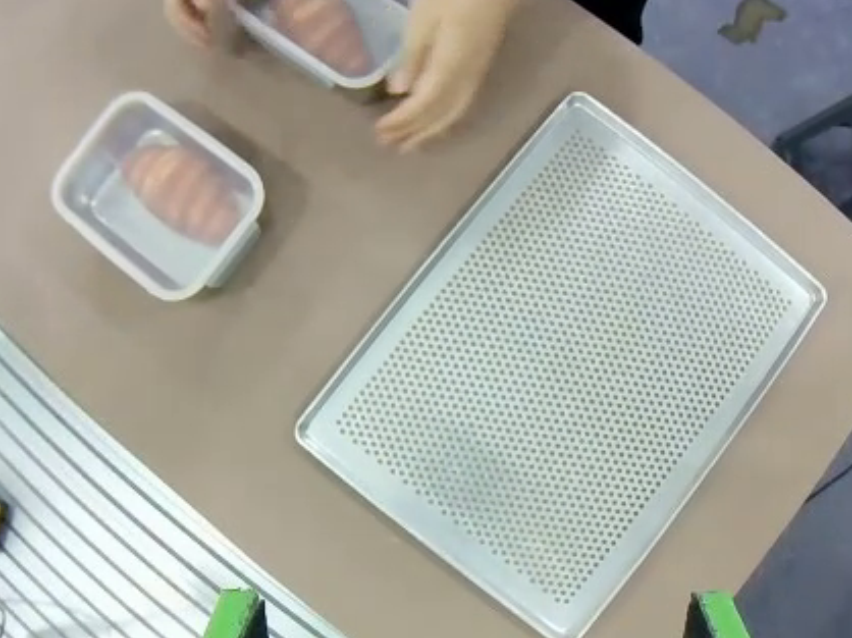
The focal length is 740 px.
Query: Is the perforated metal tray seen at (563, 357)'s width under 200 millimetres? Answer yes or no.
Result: no
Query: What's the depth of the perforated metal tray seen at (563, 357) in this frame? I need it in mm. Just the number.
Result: 634
